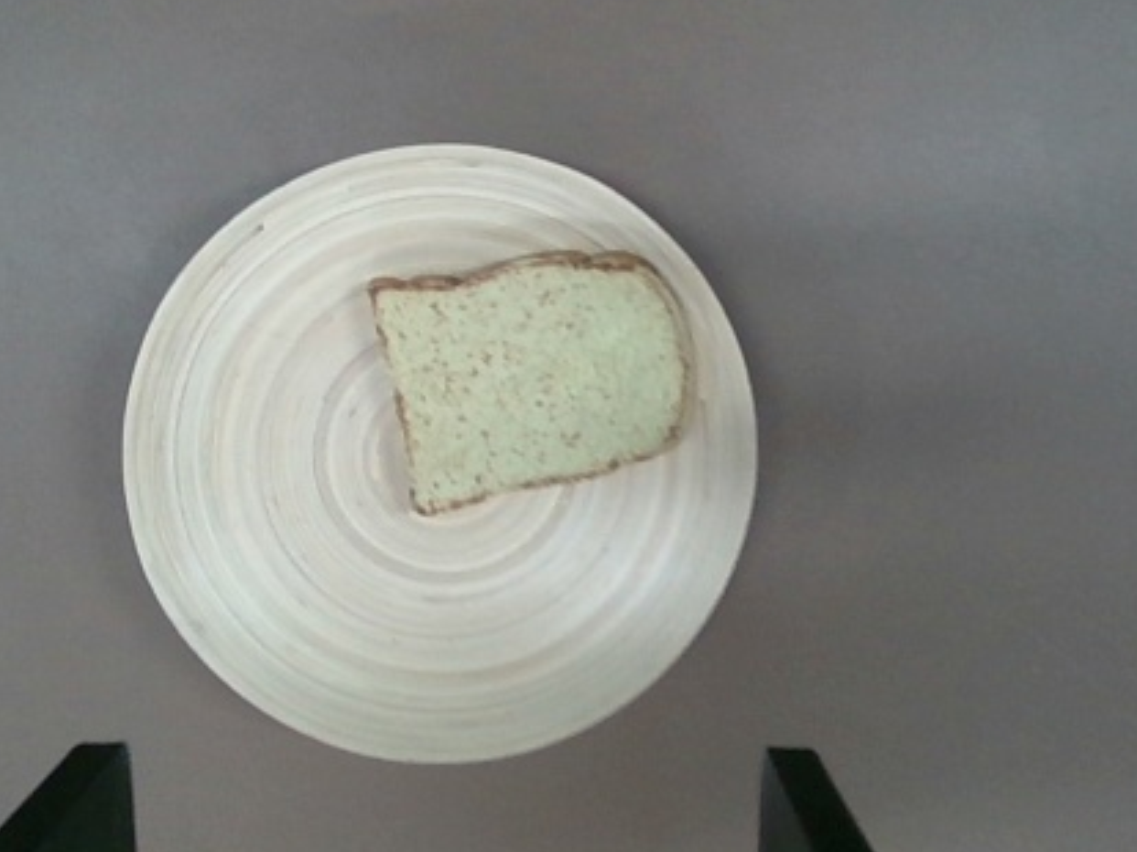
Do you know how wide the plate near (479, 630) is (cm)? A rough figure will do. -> About 30 centimeters
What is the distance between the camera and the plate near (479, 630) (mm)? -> About 549 millimeters
